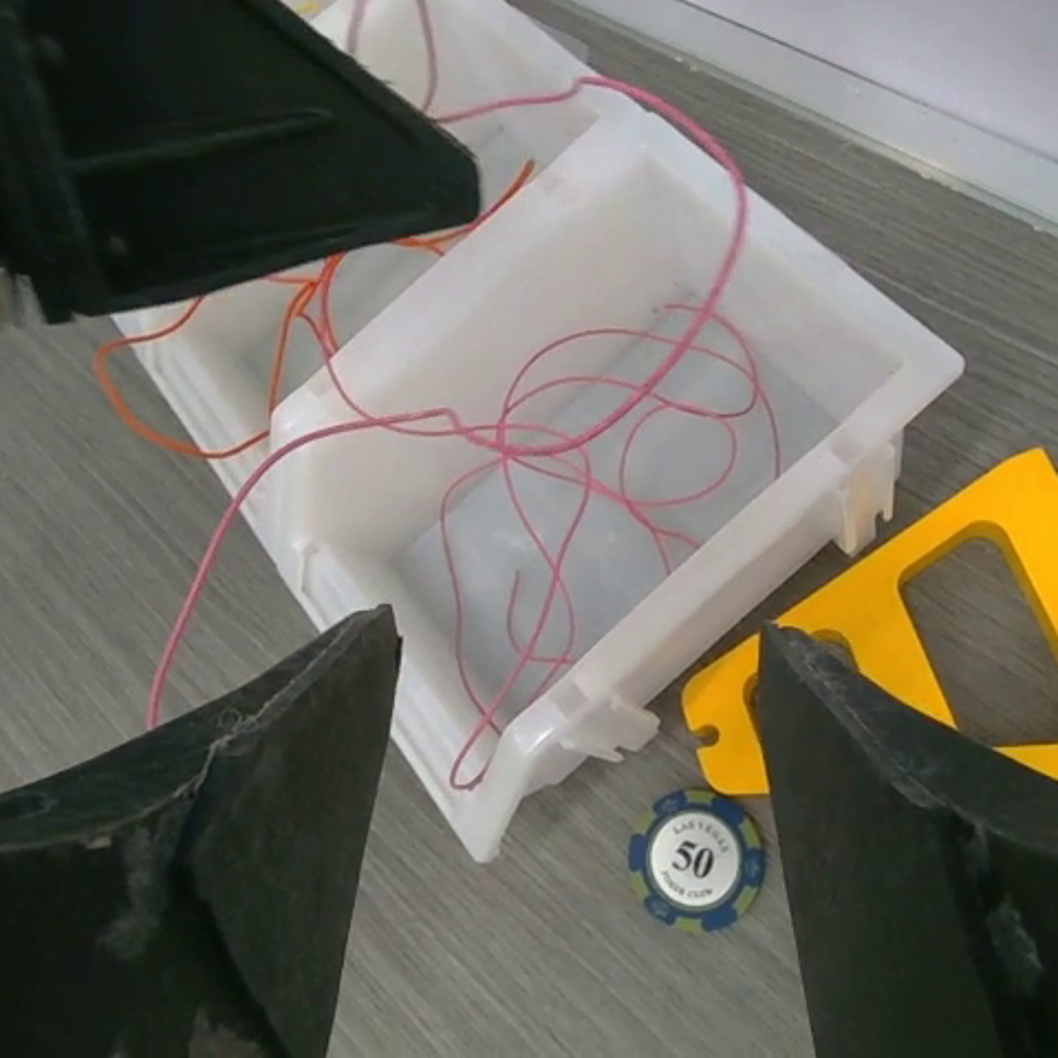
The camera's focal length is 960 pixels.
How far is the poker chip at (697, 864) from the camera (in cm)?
26.6
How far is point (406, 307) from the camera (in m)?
0.28
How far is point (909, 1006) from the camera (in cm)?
7.7
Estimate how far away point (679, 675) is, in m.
0.30
